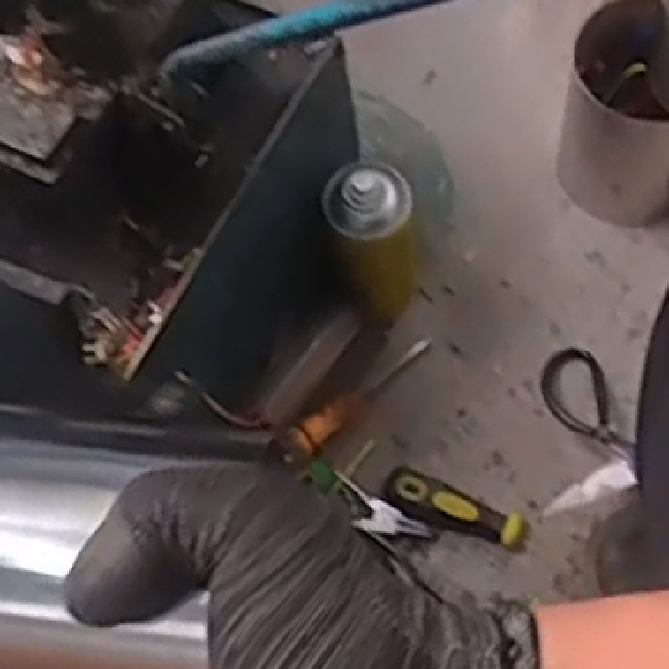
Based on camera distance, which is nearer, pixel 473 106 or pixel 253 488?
pixel 253 488

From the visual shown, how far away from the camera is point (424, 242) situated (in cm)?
93.4

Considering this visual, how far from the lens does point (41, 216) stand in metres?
0.68

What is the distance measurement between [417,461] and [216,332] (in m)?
0.19

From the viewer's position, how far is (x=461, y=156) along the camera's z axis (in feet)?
3.26

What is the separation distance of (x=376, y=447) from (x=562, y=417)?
146 mm

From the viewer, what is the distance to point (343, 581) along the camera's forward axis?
10.92 inches

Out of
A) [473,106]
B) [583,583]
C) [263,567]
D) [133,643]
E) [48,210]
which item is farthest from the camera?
[473,106]

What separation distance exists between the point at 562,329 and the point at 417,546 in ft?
0.70

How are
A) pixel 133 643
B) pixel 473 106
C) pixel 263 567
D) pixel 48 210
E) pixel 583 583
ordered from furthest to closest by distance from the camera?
pixel 473 106 → pixel 583 583 → pixel 48 210 → pixel 133 643 → pixel 263 567

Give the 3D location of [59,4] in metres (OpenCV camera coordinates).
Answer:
(-0.143, -0.172, 0.586)

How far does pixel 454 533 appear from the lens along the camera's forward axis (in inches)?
33.28

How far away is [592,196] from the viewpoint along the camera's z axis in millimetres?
970

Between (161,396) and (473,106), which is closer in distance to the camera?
(161,396)

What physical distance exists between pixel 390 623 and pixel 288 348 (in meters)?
0.59

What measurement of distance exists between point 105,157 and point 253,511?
0.45 m

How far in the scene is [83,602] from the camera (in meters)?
0.29

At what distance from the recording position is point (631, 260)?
0.93m

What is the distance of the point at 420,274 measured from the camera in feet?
3.07

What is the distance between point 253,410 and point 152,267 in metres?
0.18

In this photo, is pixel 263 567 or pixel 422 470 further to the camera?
pixel 422 470

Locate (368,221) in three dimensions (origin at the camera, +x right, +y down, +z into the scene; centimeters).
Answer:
(2.4, -8.0, 79.1)

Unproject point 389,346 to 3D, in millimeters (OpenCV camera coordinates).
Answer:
(45, 10, 918)
